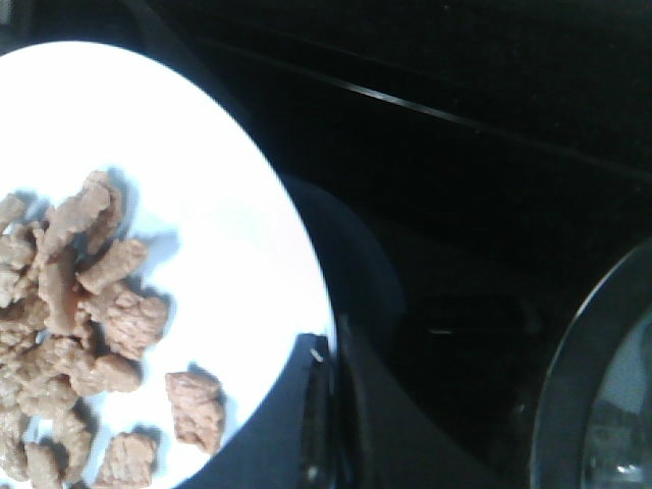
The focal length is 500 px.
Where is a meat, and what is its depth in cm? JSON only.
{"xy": [198, 412], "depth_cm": 13.7}
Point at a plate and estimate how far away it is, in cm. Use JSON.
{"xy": [87, 106], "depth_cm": 13.9}
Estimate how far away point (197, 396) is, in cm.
13.7
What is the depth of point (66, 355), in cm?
14.6
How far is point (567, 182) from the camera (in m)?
0.159
